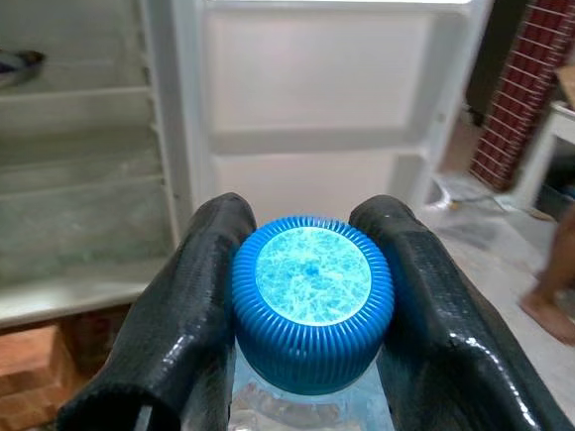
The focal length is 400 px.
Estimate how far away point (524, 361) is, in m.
0.059
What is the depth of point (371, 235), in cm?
8.0
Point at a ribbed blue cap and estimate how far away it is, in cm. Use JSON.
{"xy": [312, 286], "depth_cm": 6.8}
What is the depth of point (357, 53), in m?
0.536
